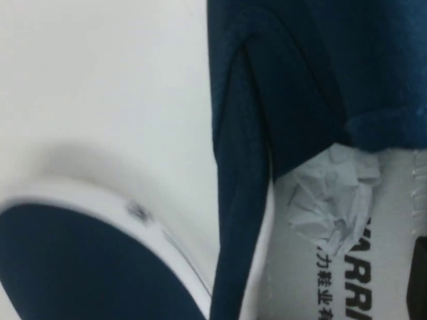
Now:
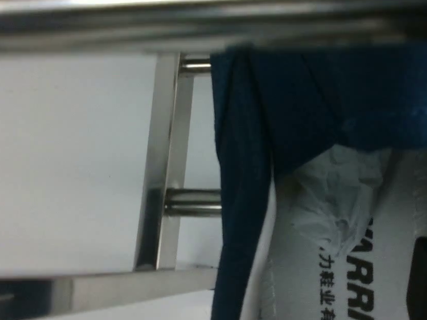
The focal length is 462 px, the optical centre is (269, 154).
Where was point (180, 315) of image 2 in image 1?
[159, 18]
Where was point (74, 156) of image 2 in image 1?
out of view
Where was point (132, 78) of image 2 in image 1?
out of view
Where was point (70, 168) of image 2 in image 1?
out of view
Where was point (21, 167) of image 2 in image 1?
out of view
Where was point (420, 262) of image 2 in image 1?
on the gripper
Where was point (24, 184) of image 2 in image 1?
out of view
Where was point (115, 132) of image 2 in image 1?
out of view
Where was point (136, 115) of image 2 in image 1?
out of view
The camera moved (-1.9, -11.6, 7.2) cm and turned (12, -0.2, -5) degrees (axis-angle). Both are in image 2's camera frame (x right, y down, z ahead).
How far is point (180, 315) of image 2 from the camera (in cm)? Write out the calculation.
Match in image 1: (159, 18)
Lens distortion: small
Without the rotation = (159, 18) rotated by (-12, 0.2, 5) degrees = (173, 110)
Shift in y = 110 − 315 = -205 px
Pixels from centre = 110 − 154 = -44 px
Depth = (focal length × move down − pixels from centre × move ahead) / shift = (462 × (-11.6) − (-44) × 7.2) / (-205) = (-5359.2 − (-316.8)) / (-205) = -5042.4 / (-205) = 24.6 cm
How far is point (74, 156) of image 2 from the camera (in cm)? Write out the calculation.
Match in image 1: out of view, so can't triangulate
Depth ≈ 27.8 cm
